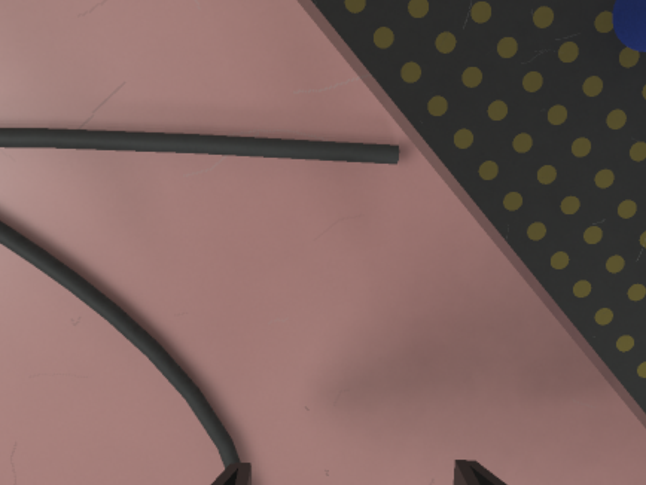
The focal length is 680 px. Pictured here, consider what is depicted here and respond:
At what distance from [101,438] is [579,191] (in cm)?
84.2

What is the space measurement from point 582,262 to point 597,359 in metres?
0.825

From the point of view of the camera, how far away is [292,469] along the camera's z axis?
0.143 meters

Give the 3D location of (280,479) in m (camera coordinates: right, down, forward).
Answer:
(-0.009, 0.050, 0.143)

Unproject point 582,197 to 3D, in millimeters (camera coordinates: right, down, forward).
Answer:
(335, -59, 887)

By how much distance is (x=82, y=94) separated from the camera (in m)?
0.119

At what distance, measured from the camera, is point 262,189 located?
0.412 ft

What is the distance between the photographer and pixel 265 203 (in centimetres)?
12.6

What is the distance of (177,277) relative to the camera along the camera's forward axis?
0.425ft

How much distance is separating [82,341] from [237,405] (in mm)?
33

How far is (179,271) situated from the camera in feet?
0.424

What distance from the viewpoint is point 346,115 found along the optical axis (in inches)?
4.82

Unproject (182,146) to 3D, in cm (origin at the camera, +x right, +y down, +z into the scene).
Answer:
(-2.5, -1.7, 11.9)

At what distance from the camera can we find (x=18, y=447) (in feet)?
0.454

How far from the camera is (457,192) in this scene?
0.421 feet

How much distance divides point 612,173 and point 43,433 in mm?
866

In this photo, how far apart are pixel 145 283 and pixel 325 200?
38mm

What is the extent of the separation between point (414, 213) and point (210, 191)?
0.126 ft
